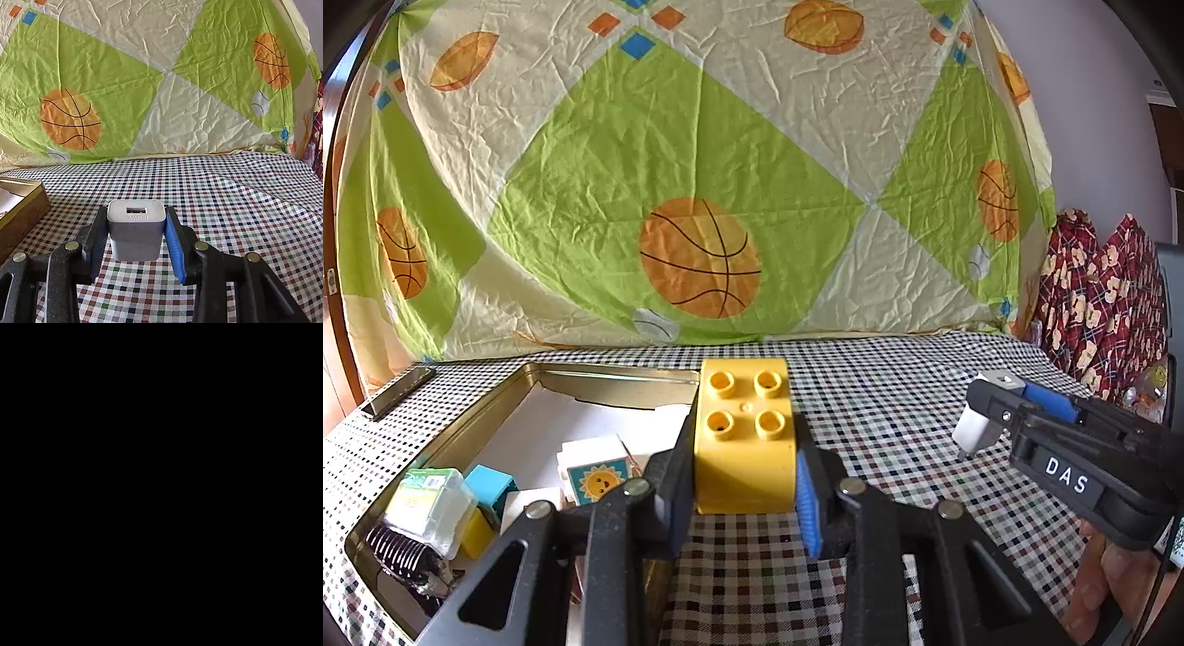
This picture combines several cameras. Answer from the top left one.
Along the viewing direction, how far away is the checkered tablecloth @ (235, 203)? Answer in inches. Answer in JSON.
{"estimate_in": 10.7}
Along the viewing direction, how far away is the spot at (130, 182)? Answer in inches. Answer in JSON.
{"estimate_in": 13.9}
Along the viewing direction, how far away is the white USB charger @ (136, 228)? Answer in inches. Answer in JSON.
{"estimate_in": 4.1}
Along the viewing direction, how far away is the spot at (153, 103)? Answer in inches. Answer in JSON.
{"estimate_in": 15.2}
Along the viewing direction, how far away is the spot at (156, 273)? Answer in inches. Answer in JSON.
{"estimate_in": 6.6}
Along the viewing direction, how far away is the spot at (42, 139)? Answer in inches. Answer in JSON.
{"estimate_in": 15.2}
